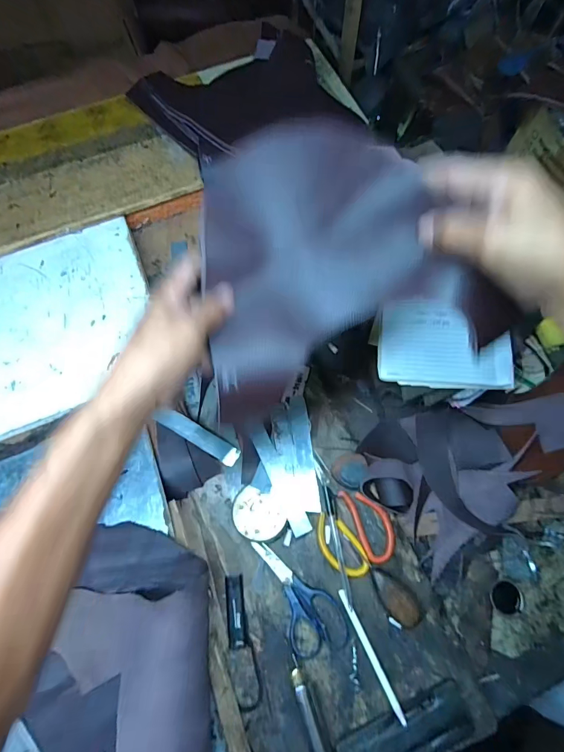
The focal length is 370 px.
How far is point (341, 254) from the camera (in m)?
0.267
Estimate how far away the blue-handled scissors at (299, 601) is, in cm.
47.1
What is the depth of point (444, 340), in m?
0.436
